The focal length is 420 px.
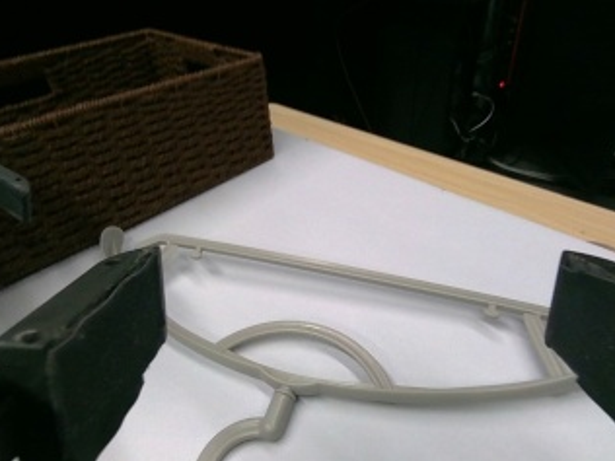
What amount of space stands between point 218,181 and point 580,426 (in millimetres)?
382

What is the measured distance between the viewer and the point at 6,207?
0.797 feet

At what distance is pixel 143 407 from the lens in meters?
0.266

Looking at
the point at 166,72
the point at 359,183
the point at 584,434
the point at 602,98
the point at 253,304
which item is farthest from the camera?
the point at 602,98

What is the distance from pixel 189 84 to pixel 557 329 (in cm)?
38.9

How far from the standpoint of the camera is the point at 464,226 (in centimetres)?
38.6

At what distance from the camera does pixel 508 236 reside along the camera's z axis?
36.9cm

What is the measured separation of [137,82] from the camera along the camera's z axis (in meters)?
0.608

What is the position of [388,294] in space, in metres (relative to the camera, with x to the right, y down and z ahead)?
(0.063, 0.050, 0.328)

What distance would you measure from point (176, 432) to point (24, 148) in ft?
0.795

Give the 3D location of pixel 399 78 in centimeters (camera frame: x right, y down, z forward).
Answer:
(32.0, -52.4, 145.5)

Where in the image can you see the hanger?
(359, 386)

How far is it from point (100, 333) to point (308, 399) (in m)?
0.215

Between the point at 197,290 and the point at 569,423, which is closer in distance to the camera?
the point at 569,423

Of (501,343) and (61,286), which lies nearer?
(501,343)

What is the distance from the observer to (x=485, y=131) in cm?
163.8

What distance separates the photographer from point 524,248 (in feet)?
1.165

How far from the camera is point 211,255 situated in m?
0.380
